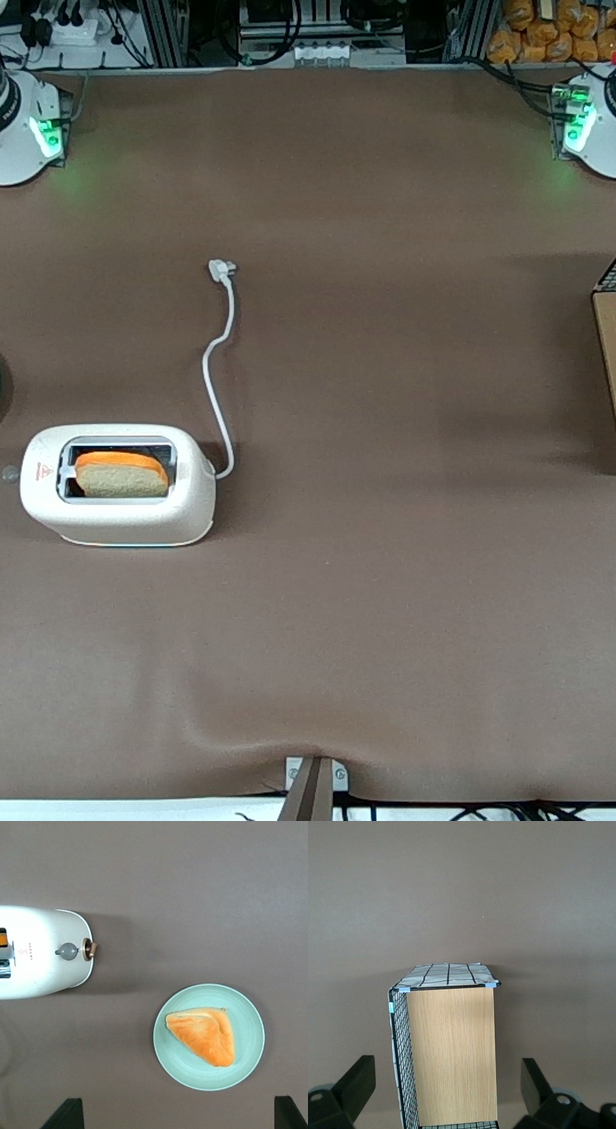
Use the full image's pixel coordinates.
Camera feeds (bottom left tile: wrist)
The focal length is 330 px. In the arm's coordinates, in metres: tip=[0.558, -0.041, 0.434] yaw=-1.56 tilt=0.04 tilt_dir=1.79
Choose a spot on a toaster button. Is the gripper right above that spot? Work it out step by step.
Toaster button: pixel (66, 952)
Going straight down, the gripper lands at: (207, 979)
Offset right in the image ≈ -0.188 m
Offset up in the image ≈ 0.059 m
Image right, in the arm's axes = (cos(yaw), sin(yaw)) = (cos(-1.56), sin(-1.56)) = (0.011, -1.000)
Image up, in the arm's axes = (-sin(yaw), cos(yaw)) = (1.000, 0.011)
Move = offset right * image right + offset up * image up = -0.188 * (0.011, -1.000) + 0.059 * (1.000, 0.011) = (0.057, 0.189) m
Goal = tip + move = (0.558, -0.041) + (0.057, 0.189) = (0.615, 0.148) m
Distance to move = sqrt(0.057^2 + 0.189^2) = 0.197 m
Lined up (within 0.02 m)? 0.197 >= 0.02, so no
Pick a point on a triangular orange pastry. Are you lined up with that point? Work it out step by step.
Triangular orange pastry: pixel (203, 1035)
Going straight down, the gripper lands at: (207, 979)
Offset right in the image ≈ -0.008 m
Offset up in the image ≈ -0.090 m
Image right, in the arm's axes = (cos(yaw), sin(yaw)) = (cos(-1.56), sin(-1.56)) = (0.011, -1.000)
Image up, in the arm's axes = (-sin(yaw), cos(yaw)) = (1.000, 0.011)
Move = offset right * image right + offset up * image up = -0.008 * (0.011, -1.000) + (-0.090) * (1.000, 0.011) = (-0.090, 0.007) m
Goal = tip + move = (0.558, -0.041) + (-0.090, 0.007) = (0.468, -0.034) m
Distance to move = sqrt((-0.090)^2 + 0.007^2) = 0.090 m
Lined up (within 0.02 m)? 0.090 >= 0.02, so no
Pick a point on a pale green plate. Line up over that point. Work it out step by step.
Pale green plate: pixel (249, 1033)
Going straight down, the gripper lands at: (207, 979)
Offset right in the image ≈ 0.074 m
Offset up in the image ≈ -0.099 m
Image right, in the arm's axes = (cos(yaw), sin(yaw)) = (cos(-1.56), sin(-1.56)) = (0.011, -1.000)
Image up, in the arm's axes = (-sin(yaw), cos(yaw)) = (1.000, 0.011)
Move = offset right * image right + offset up * image up = 0.074 * (0.011, -1.000) + (-0.099) * (1.000, 0.011) = (-0.098, -0.075) m
Goal = tip + move = (0.558, -0.041) + (-0.098, -0.075) = (0.460, -0.116) m
Distance to move = sqrt((-0.098)^2 + (-0.075)^2) = 0.123 m
Lined up before moving (within 0.02 m)? 0.123 >= 0.02, so no
